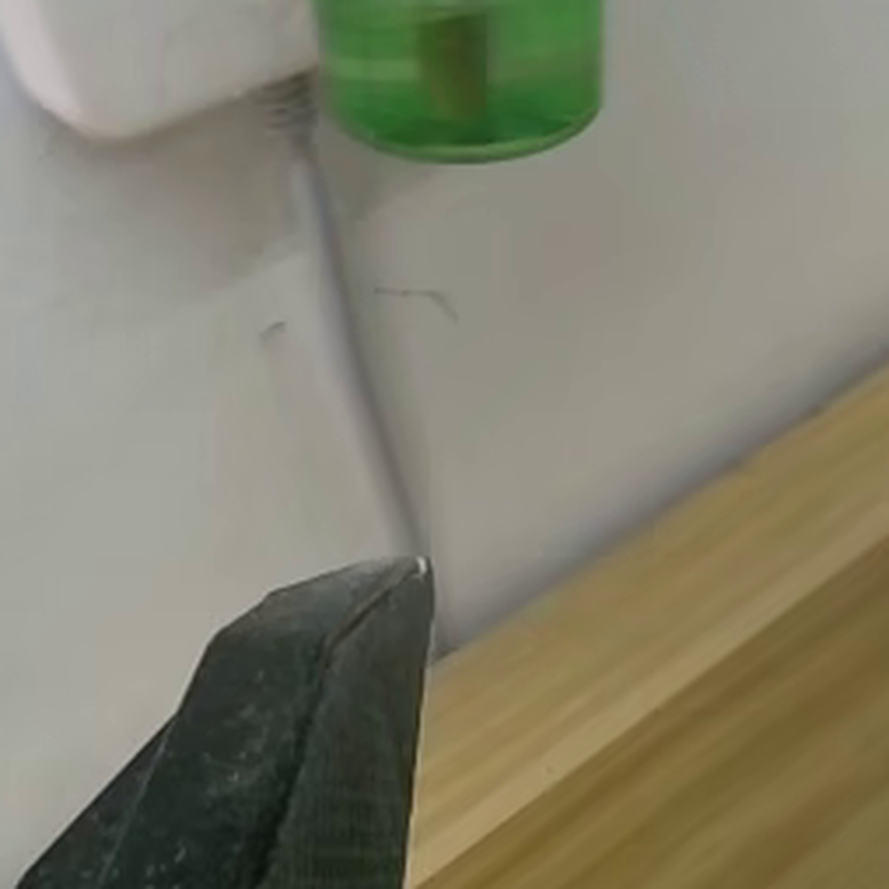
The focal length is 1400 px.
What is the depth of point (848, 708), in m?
0.355
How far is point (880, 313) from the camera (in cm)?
44.7
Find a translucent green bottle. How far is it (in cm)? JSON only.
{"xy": [456, 12], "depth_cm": 19.5}
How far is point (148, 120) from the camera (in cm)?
23.2
